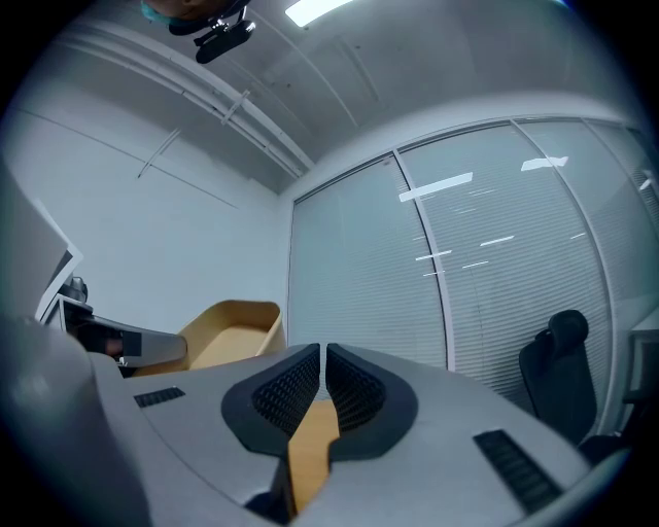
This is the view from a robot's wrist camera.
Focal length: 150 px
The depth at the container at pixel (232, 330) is 7 in.
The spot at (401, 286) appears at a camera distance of 31 in.
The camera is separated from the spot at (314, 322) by 39 in.
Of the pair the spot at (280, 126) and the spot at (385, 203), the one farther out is the spot at (280, 126).
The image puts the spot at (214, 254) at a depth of 36 in.
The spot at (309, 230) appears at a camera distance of 49 in.
